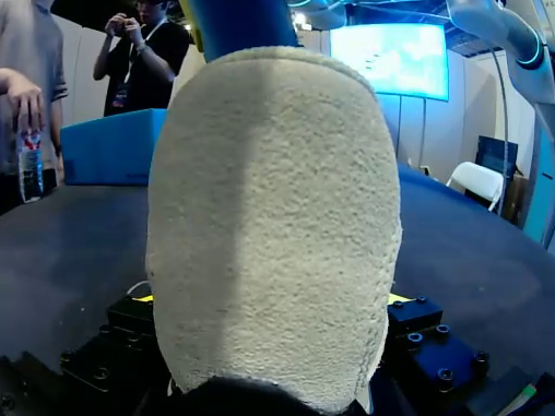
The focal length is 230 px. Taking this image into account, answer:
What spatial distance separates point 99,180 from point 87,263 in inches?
12.65

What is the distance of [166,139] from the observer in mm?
49

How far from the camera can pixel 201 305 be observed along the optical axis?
0.044m

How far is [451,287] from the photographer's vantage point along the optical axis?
0.470 feet

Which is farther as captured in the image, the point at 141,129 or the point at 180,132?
the point at 141,129

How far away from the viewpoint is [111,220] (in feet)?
0.794

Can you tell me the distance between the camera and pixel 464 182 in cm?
99.9

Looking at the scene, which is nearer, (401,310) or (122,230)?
(401,310)

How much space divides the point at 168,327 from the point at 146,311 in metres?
0.026

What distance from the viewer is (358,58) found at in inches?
63.34

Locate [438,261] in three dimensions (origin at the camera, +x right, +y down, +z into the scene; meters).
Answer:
(0.156, 0.053, 0.181)

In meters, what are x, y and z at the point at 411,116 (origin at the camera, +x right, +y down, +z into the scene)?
(1.295, -0.874, 1.833)

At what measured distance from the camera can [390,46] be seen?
4.518 ft

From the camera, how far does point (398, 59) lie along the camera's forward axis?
1386mm

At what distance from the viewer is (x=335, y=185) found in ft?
0.150

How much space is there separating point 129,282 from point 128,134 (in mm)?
319

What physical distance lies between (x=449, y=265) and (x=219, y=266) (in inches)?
8.77

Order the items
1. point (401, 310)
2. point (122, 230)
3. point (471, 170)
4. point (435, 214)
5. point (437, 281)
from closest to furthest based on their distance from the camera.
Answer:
point (401, 310)
point (437, 281)
point (122, 230)
point (435, 214)
point (471, 170)

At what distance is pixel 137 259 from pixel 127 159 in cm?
28.2

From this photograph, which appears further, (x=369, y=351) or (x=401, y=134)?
(x=401, y=134)

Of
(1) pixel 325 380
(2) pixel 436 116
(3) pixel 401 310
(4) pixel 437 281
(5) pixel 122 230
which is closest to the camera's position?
(1) pixel 325 380

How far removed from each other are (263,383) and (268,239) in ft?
0.105

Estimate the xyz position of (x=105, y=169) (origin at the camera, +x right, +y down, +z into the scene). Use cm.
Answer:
(-35.1, -7.5, 37.2)
